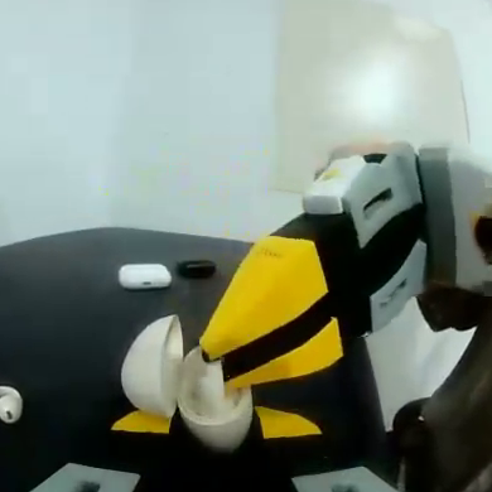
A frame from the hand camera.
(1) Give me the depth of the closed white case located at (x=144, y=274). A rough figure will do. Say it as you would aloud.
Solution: Thirty centimetres
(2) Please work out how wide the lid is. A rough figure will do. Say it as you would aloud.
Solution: Two centimetres
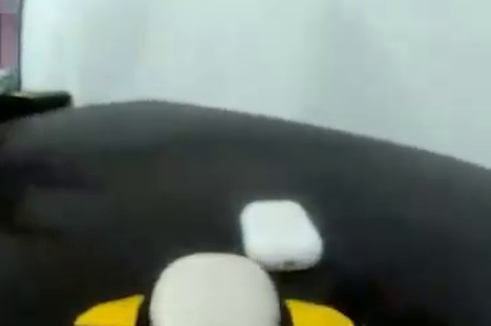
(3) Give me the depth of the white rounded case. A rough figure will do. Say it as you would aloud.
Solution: Fifteen centimetres
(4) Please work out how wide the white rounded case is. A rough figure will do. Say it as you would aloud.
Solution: Five centimetres
